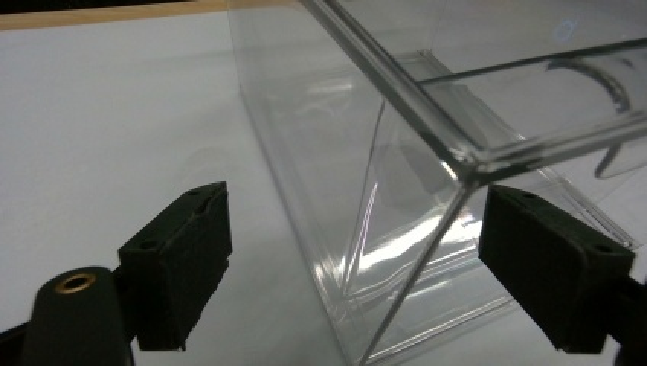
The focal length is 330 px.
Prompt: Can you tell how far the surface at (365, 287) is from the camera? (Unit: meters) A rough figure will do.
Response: The depth is 0.14 m.

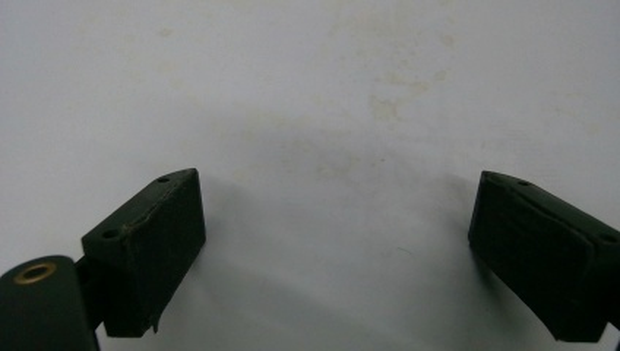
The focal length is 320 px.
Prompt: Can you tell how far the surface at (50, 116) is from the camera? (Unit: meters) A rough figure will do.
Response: The depth is 0.12 m.

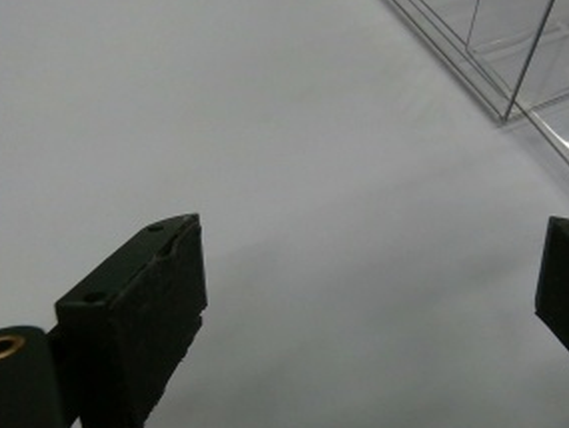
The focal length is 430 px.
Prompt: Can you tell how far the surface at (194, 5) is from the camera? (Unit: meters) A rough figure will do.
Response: The depth is 0.23 m.

